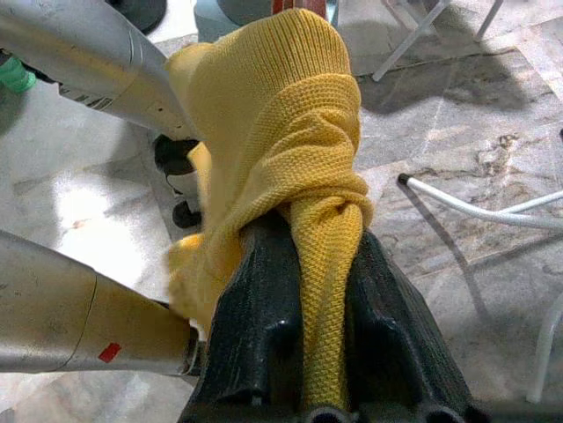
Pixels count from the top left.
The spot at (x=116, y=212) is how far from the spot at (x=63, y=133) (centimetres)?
About 28.1 centimetres.

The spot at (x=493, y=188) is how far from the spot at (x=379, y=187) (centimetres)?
About 31.5 centimetres.

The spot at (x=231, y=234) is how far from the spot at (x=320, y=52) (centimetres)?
About 5.0 centimetres.

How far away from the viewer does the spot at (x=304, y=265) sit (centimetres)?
6.5 centimetres or so.

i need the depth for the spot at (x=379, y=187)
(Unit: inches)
It's roughly 36.6 inches from the lens.

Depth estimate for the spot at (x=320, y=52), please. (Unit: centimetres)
Close to 8.9 centimetres.

